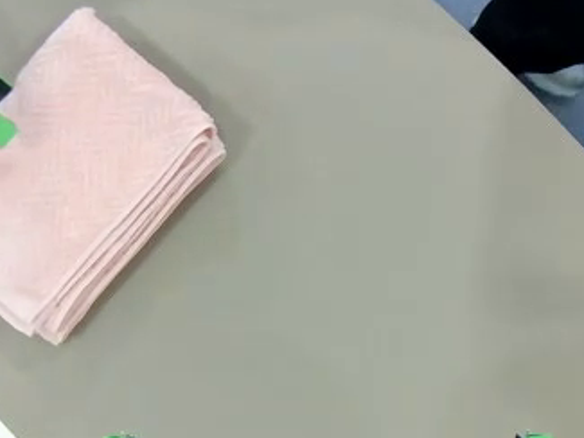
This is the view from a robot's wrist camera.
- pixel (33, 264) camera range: 53.2 centimeters
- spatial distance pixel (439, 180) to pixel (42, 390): 43.0 centimeters
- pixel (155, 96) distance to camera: 55.4 centimeters
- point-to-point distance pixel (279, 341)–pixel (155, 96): 24.7 centimeters
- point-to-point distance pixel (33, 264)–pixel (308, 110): 29.0 centimeters
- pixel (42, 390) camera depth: 57.6 centimeters
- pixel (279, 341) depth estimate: 58.7 centimeters
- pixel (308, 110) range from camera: 61.6 centimeters
